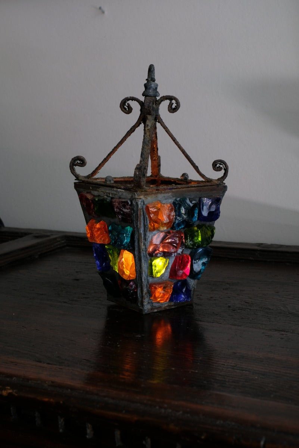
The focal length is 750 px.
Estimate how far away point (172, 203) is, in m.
0.886
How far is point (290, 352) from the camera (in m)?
0.785
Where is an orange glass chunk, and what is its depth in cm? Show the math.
Position in the image: (159, 215)
Opposite edges: (154, 201), (165, 229)
Size in pixels = sqrt((165 - 154)^2 + (229 - 201)^2) = 30 px
True size ≈ 3.5 cm
Depth = focal length * true size / size in pixels = 750 * 3.5 / 30 = 87.5 cm
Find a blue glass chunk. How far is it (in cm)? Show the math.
Position in the image: (184, 212)
Opposite edges: (178, 229), (189, 198)
Size in pixels = sqrt((189 - 178)^2 + (229 - 198)^2) = 33 px
True size ≈ 3.9 cm
Depth = focal length * true size / size in pixels = 750 * 3.9 / 33 = 88.6 cm
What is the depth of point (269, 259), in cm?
114.3
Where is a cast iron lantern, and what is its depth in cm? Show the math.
Position in the image: (150, 218)
Opposite edges: (148, 68), (152, 310)
Size in pixels = sqrt((152 - 148)^2 + (310 - 68)^2) = 242 px
True size ≈ 29.3 cm
Depth = focal length * true size / size in pixels = 750 * 29.3 / 242 = 90.8 cm
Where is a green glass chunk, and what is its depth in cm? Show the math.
Position in the image: (199, 236)
Opposite edges: (184, 241), (214, 230)
Size in pixels = sqrt((214 - 184)^2 + (241 - 230)^2) = 32 px
True size ≈ 3.9 cm
Depth = focal length * true size / size in pixels = 750 * 3.9 / 32 = 91.4 cm
